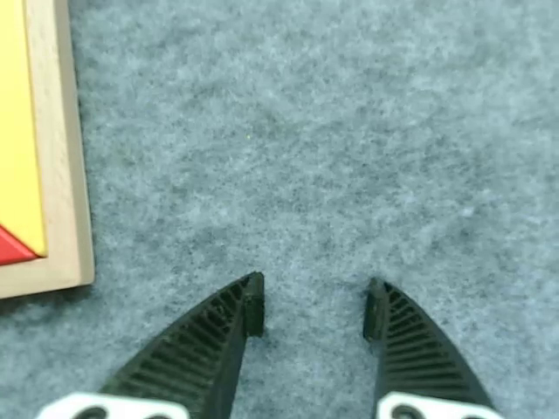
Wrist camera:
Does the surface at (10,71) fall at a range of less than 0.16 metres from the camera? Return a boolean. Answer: true
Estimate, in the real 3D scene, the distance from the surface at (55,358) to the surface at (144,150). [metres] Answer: 0.071 metres
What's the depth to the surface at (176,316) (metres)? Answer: 0.123 metres
